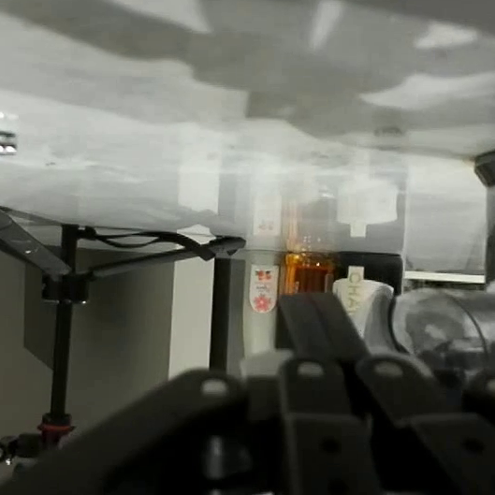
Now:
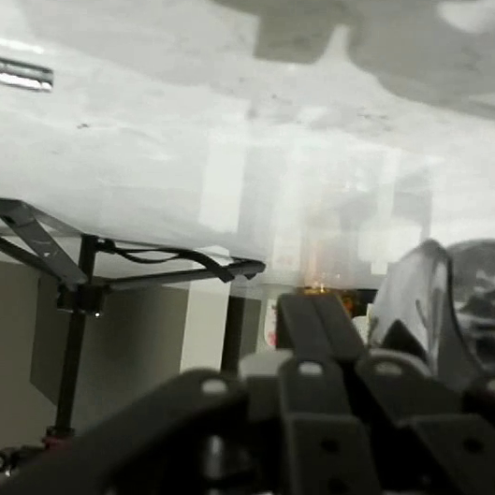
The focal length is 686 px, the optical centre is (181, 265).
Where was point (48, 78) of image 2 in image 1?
[11, 141]
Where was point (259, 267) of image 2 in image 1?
[240, 242]
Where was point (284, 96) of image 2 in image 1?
[242, 146]
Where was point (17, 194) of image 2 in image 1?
out of view
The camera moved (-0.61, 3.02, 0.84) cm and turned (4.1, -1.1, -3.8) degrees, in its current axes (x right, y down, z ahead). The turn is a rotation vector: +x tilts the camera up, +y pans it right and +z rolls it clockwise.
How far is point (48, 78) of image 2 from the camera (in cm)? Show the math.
Same point in image 1: (11, 141)
Lens distortion: small
With the camera's turn undone = (11, 141) rotated by (-4.1, 1.1, 3.8) degrees = (33, 181)
Disparity in y = 181 - 78 = 103 px
Pixels from centre = 181 - 265 = -84 px
Depth = (focal length * move down - pixels from centre * move ahead) / disparity = (686 * 3.02 - (-84) * 0.84) / 103 = (2071.72 - (-70.56)) / 103 = 2142.28 / 103 = 20.8 cm
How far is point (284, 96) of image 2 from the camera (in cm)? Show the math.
Same point in image 1: (242, 146)
Lens distortion: small
With the camera's turn undone = (242, 146) rotated by (-4.1, 1.1, 3.8) degrees = (261, 200)
Disparity in y = 200 - 96 = 104 px
Pixels from centre = 200 - 265 = -65 px
Depth = (focal length * move down - pixels from centre * move ahead) / disparity = (686 * 3.02 - (-65) * 0.84) / 104 = (2071.72 - (-54.6)) / 104 = 2126.32 / 104 = 20.4 cm
